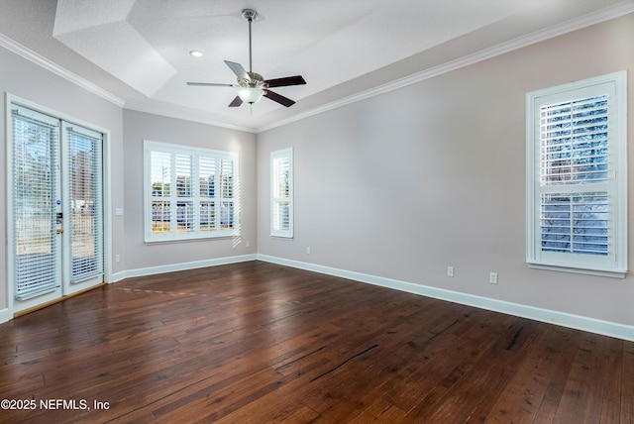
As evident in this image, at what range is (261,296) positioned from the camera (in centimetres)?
420

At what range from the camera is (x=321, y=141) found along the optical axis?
5605mm

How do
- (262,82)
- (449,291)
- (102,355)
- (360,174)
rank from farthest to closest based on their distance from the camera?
(360,174) → (449,291) → (262,82) → (102,355)

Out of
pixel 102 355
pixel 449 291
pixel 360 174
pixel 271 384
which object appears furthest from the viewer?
pixel 360 174

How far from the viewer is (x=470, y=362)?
2.43 m

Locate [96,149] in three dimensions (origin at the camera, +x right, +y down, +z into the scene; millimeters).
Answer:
(-3474, -991, 4742)

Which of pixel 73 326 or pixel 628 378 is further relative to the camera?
pixel 73 326

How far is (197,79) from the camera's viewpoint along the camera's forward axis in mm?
4391

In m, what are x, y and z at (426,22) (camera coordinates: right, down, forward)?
(1.12, -1.93, 3.07)

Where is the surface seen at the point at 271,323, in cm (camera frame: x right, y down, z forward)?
(-48, 120, 323)

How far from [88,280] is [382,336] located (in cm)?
442

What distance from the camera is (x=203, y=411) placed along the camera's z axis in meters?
1.83

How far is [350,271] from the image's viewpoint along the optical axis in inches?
204

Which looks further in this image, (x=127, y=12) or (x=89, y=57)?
(x=89, y=57)

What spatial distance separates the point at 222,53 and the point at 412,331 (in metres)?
3.86

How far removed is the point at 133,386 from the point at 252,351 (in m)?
0.88

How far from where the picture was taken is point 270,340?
2.82 metres

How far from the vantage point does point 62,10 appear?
2834 mm

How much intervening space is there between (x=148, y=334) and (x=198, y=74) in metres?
3.40

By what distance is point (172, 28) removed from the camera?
3.19 m

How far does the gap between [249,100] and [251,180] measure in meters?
3.76

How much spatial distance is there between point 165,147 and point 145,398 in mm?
4795

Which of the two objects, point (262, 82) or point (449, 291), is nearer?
point (262, 82)
